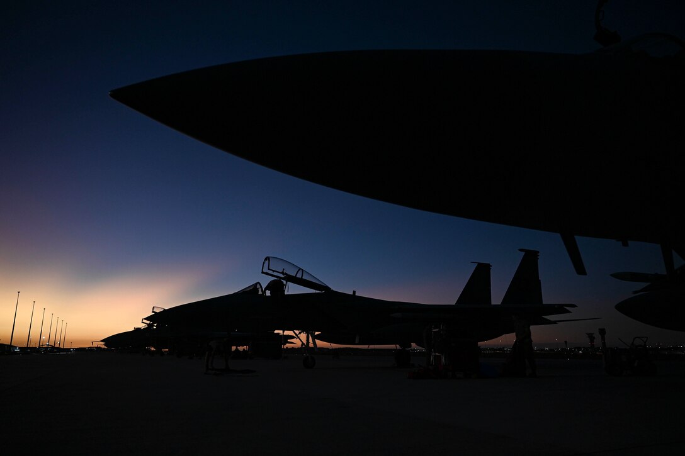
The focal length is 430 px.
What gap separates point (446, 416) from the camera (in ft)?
13.1

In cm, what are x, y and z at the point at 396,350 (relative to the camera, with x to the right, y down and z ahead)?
(193, 435, 1533)

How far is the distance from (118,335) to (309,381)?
37414mm

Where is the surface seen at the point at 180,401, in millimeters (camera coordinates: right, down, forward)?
(-1884, 2019, 5031)

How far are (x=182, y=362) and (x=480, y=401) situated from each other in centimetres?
1534

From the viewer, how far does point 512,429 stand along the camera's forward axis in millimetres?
3355

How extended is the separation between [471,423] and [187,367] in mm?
11490

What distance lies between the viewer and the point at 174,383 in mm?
7379

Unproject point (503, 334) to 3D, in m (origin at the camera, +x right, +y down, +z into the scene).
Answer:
(5.52, 3.63, 14.79)

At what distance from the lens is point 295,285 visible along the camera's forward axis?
496 inches

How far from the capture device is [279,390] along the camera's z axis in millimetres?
6348

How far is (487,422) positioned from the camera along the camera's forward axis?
12.0 ft

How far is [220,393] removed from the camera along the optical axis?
5855 mm

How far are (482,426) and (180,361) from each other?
17513mm

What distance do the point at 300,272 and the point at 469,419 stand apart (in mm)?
8991

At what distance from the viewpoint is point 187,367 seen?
43.2ft

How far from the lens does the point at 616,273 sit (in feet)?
22.0
